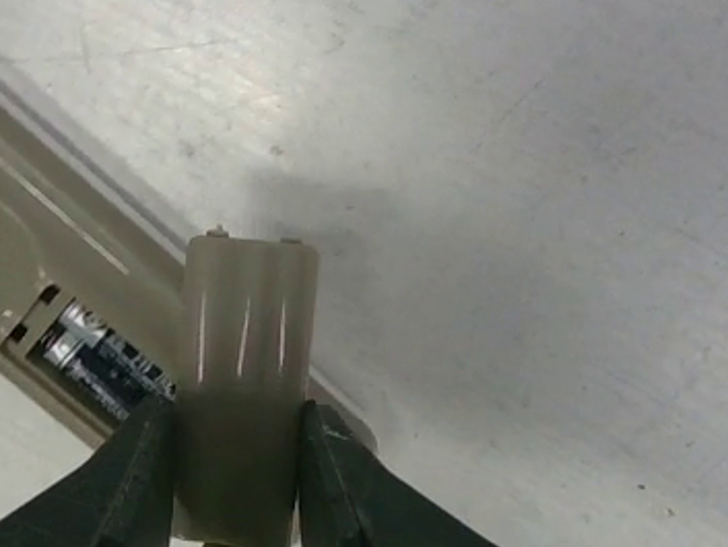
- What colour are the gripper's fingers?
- Black or very dark grey
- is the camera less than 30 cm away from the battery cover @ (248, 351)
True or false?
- true
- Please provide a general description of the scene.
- A gripper with dark fingers is holding a greyish-beige plastic cover above a pale, scuffed surface. To the left lies a device of a similar colour with an open compartment in which batteries are visible.
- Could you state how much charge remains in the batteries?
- The remaining charge of the batteries cannot be determined from the photo.
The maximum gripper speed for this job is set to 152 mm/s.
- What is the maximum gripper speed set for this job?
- The maximum gripper speed is set to 152 mm/s.
